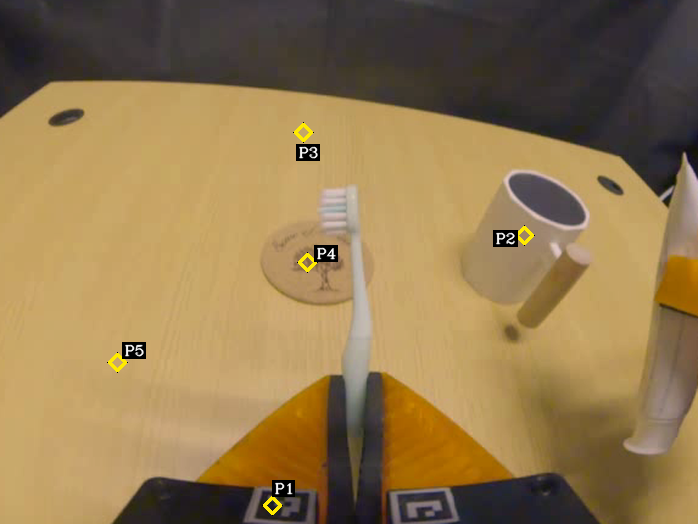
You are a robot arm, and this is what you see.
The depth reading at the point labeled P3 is 54.0 centimeters.
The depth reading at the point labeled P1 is 6.7 centimeters.
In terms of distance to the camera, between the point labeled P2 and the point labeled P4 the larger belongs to the point labeled P4.
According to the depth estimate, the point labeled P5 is 23.3 centimeters from the camera.
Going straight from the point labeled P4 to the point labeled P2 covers 18.3 centimeters.
